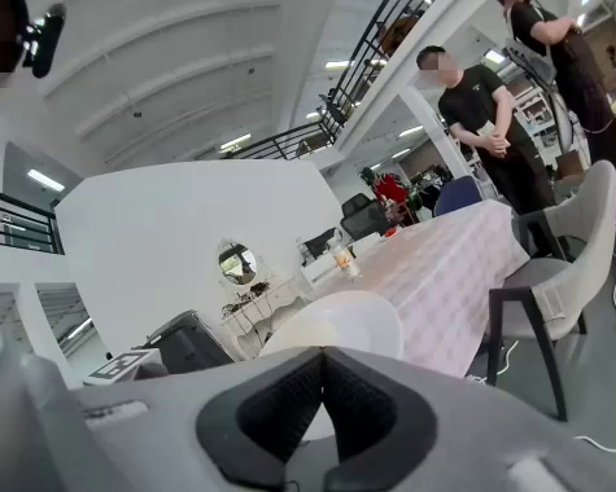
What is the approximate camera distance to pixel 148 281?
2.012 metres

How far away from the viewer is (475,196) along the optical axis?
939 mm

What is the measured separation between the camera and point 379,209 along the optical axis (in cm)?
199.1

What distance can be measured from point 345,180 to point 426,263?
18.418ft

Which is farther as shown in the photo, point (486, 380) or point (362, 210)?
point (362, 210)

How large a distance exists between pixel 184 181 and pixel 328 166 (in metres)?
3.208

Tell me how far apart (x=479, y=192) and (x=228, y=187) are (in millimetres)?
2657

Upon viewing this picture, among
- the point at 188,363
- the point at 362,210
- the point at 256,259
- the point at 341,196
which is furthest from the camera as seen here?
the point at 341,196

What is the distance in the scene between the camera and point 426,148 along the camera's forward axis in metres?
5.024

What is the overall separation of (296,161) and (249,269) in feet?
5.600

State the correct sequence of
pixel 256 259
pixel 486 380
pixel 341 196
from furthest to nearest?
1. pixel 341 196
2. pixel 256 259
3. pixel 486 380

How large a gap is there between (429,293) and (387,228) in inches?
66.18

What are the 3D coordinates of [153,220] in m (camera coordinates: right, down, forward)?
(-1.954, -0.321, 2.155)

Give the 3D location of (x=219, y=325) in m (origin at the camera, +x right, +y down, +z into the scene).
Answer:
(-1.031, 0.917, 2.100)

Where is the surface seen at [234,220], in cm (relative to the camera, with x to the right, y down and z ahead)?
(-94.7, -32.3, 244.3)

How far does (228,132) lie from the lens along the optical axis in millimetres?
6089

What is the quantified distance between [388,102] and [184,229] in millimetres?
3736

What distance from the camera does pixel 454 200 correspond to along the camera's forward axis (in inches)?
43.51

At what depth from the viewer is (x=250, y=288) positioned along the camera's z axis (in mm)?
2216

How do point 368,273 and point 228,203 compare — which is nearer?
point 368,273

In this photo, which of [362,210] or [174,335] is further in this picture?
[362,210]

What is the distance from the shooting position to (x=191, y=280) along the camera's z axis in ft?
7.144

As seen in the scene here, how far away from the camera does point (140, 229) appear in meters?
2.087
